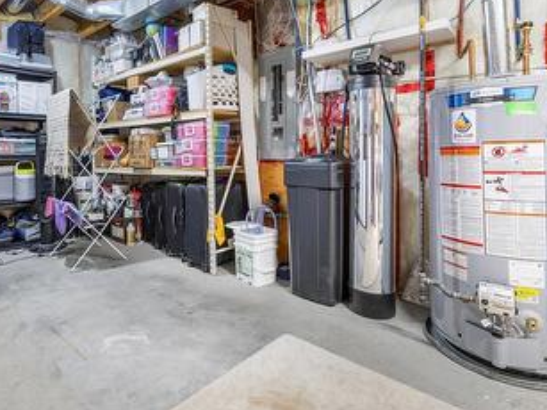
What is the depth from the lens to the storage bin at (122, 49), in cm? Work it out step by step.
Edges: (103, 47), (136, 47)
Real size across the line of sight: about 38.1 cm
Size in the image = 136 - 103 = 33 px
Focal length: about 360 px
Depth = focal length * real size / size in the image = 360 * 38.1 / 33 = 415.6 cm
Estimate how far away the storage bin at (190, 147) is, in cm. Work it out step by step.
Edges: (174, 146), (206, 146)
Real size across the line of sight: about 28.7 cm
Size in the image = 206 - 174 = 32 px
Depth = focal length * real size / size in the image = 360 * 28.7 / 32 = 322.9 cm
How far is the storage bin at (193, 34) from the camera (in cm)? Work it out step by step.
Edges: (192, 21), (192, 48)
Real size across the line of sight: about 23.9 cm
Size in the image = 48 - 21 = 27 px
Depth = focal length * real size / size in the image = 360 * 23.9 / 27 = 318.7 cm
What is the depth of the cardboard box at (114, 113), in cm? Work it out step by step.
Edges: (100, 122), (128, 103)
Real size across the line of sight: about 40.8 cm
Size in the image = sqrt((128 - 100)^2 + (122 - 103)^2) = 34 px
Depth = focal length * real size / size in the image = 360 * 40.8 / 34 = 432.0 cm
